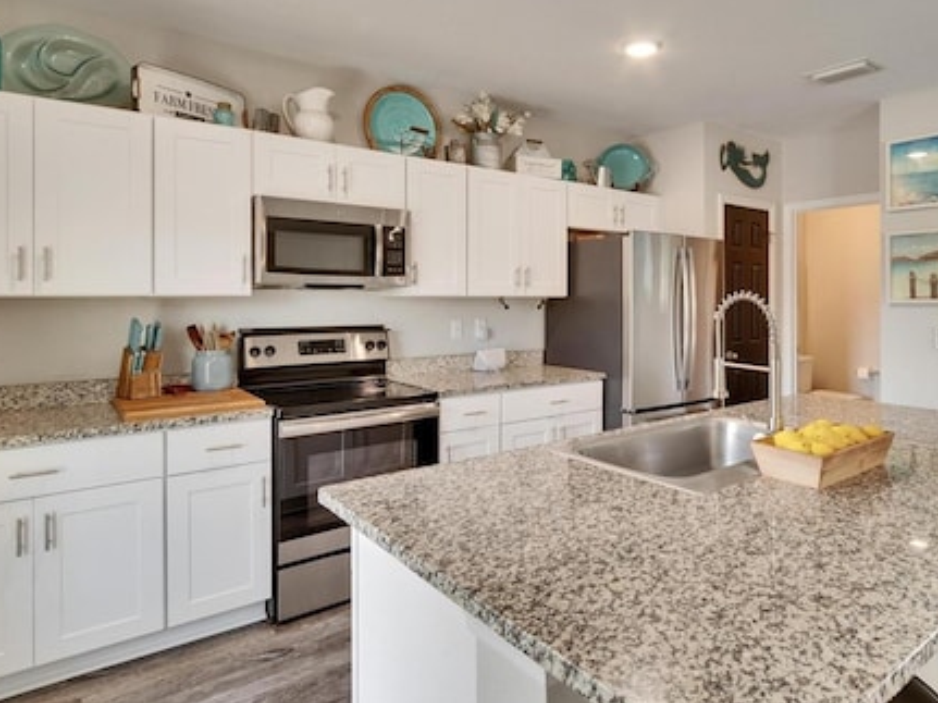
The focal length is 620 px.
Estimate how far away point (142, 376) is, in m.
2.488
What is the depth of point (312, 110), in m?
2.877
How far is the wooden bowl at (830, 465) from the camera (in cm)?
142.5
